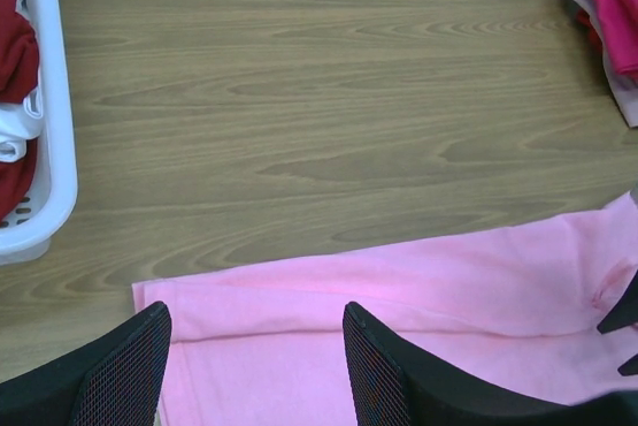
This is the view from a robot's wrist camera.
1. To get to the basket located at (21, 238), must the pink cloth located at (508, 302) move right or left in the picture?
Left.
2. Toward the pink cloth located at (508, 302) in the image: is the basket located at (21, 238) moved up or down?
Down.
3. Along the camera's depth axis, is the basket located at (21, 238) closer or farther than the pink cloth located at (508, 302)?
Closer.
